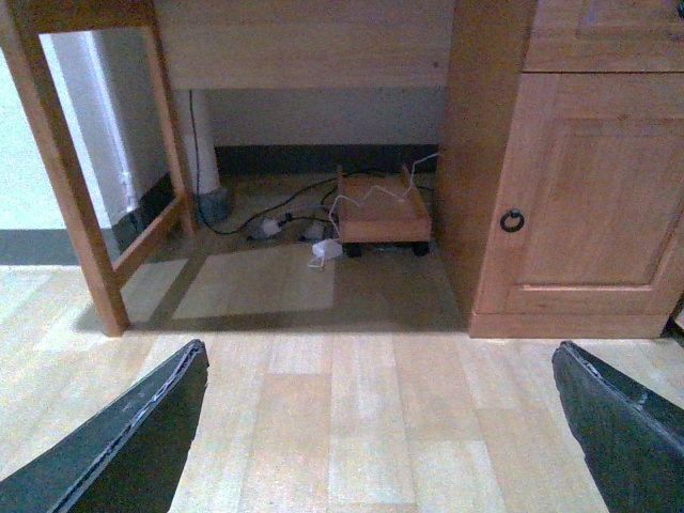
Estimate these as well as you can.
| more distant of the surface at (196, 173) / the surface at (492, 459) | surface at (196, 173) |
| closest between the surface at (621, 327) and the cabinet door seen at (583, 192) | cabinet door seen at (583, 192) |
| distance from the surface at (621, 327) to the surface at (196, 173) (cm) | 124.2 |
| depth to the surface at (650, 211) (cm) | 77.7 |
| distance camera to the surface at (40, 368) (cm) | 83.6 |
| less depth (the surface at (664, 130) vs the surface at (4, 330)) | surface at (664, 130) |
